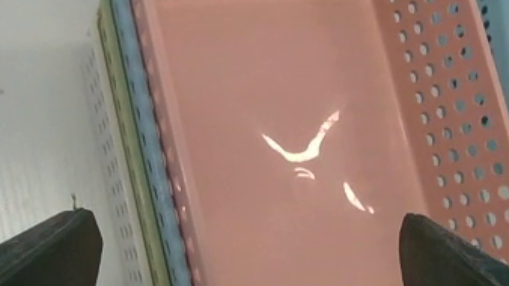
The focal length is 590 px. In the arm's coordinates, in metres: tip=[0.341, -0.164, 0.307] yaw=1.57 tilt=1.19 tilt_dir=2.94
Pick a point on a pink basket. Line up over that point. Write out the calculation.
Pink basket: pixel (326, 91)
Going straight down, the gripper lands at: (76, 272)
Gap right in the image ≈ 0.139 m
Gap up in the image ≈ 0.122 m
Image right, in the arm's axes = (cos(yaw), sin(yaw)) = (cos(1.57), sin(1.57)) = (0.001, 1.000)
Image up, in the arm's axes = (-sin(yaw), cos(yaw)) = (-1.000, 0.001)
Move = gap right × image right + gap up × image up = 0.139 × (0.001, 1.000) + 0.122 × (-1.000, 0.001) = (-0.122, 0.139) m
Goal = tip + move = (0.341, -0.164) + (-0.122, 0.139) = (0.219, -0.025) m
Length of the move = √((-0.122)² + 0.139²) = 0.185 m
Lined up before moving (within 0.02 m)? 0.185 ≥ 0.02, so no
